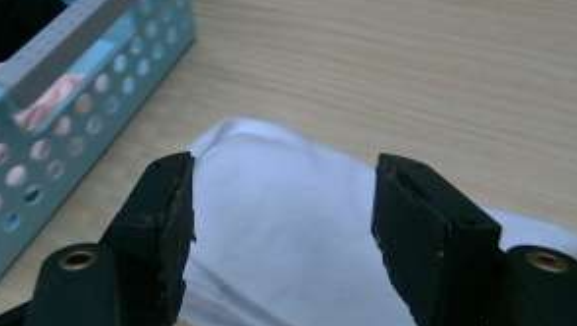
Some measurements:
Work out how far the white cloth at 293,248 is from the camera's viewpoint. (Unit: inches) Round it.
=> 7
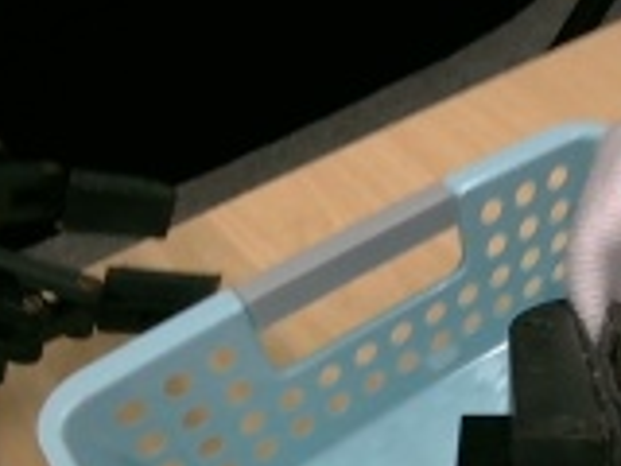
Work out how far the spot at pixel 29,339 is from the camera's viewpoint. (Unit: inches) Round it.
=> 11
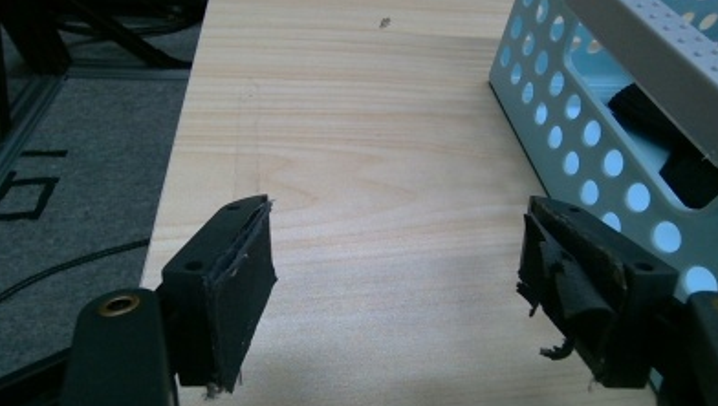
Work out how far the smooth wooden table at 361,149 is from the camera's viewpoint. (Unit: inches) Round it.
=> 7
